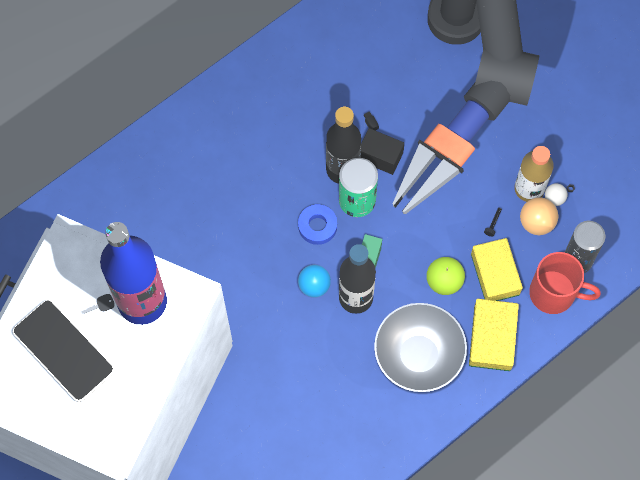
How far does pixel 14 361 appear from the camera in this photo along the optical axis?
2.263m

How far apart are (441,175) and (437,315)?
0.329 m

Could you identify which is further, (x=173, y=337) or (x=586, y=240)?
(x=586, y=240)

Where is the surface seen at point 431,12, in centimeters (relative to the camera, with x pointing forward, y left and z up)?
(277.6, -20.5, 41.9)

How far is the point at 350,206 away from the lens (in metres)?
2.629

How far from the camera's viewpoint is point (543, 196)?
8.819 ft

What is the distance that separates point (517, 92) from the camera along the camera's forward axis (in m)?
2.356

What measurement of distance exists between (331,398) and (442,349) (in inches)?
8.22

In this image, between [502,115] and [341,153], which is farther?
[502,115]

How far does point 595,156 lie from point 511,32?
1.496ft

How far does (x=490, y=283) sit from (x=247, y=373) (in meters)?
0.445

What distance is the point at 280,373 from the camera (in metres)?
2.578

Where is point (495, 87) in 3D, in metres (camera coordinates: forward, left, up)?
(2.352, -0.274, 0.238)

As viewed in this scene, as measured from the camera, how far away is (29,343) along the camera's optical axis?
2264 mm

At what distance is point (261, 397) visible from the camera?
8.411 ft

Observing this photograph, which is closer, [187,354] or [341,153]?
[187,354]

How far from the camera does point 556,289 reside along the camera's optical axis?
2624 millimetres
